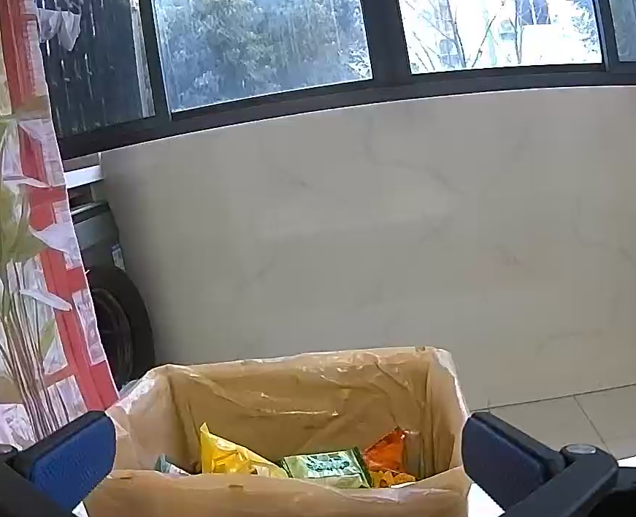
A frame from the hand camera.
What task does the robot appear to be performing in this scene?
Handling packaged snacks in a box
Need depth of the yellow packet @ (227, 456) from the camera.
0.42 meters
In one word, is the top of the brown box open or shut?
Open
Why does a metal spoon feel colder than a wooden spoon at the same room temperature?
Metal conducts heat away from the hand more quickly than wood does.
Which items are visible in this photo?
A brown box holding colourful packets, a patterned curtain, a dark round object, a pale wall, windows and two gripper fingers are visible.
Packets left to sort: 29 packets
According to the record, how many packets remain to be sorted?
There are 29 packets left to sort.
